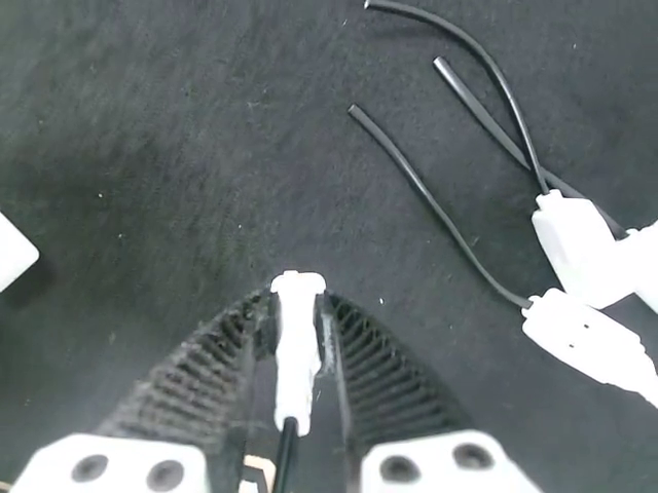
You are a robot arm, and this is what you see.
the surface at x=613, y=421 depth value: 257 mm
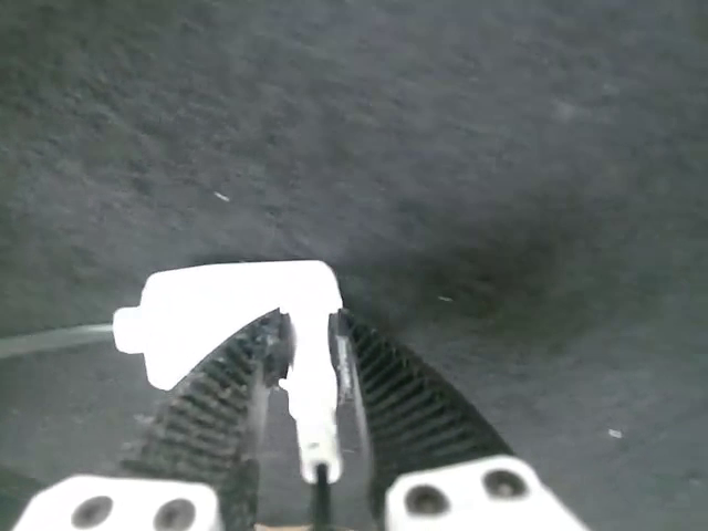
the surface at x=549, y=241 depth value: 120 mm
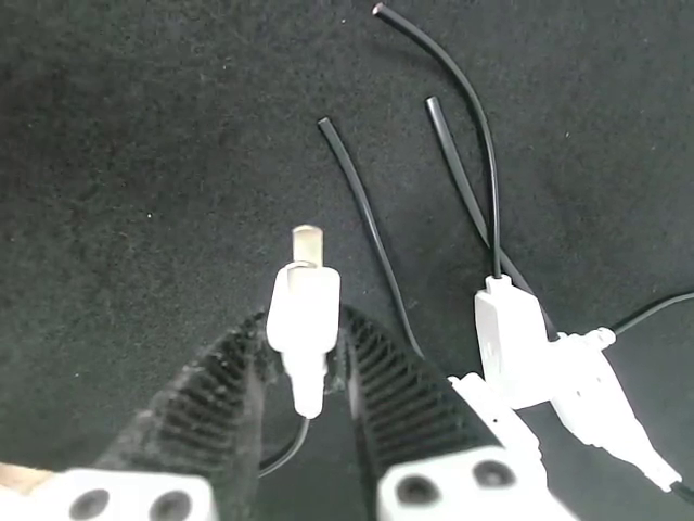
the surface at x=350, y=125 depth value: 193 mm
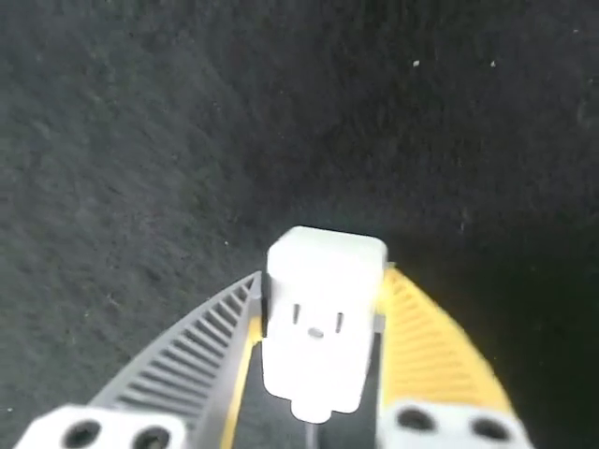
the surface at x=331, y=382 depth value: 122 mm
